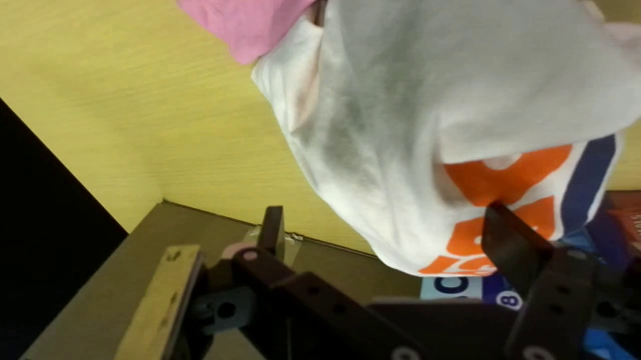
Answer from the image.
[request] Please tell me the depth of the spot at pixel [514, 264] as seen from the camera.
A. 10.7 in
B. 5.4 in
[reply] B. 5.4 in
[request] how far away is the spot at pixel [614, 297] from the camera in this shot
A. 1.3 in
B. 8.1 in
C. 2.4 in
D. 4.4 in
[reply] D. 4.4 in
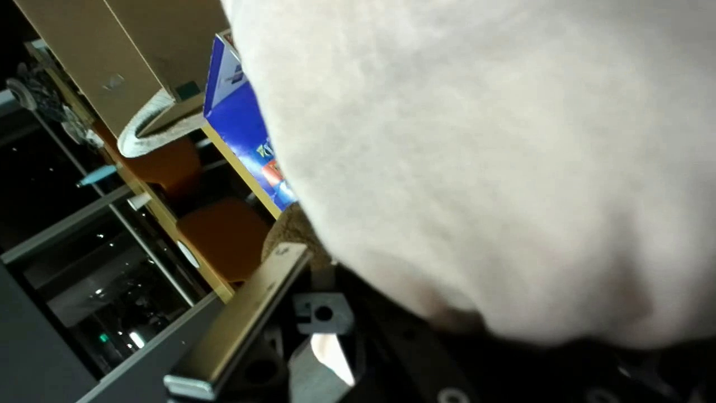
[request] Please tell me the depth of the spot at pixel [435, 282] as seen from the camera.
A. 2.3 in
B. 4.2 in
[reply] B. 4.2 in
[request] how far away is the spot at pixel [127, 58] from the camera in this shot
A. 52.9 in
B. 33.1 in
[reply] B. 33.1 in
